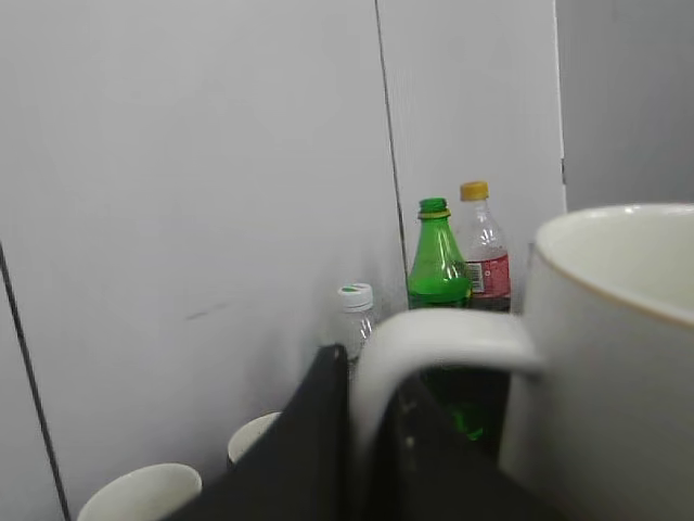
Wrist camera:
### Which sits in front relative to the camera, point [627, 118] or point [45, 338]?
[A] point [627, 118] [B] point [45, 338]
B

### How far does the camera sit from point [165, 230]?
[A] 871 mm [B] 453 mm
B

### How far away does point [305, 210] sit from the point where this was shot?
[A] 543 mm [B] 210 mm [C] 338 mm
A

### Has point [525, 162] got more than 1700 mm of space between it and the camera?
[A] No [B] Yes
A

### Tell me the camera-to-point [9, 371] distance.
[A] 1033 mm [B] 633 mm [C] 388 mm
C

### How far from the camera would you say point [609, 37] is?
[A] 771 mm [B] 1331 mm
A

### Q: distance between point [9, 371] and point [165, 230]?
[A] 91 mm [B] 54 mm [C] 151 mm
C

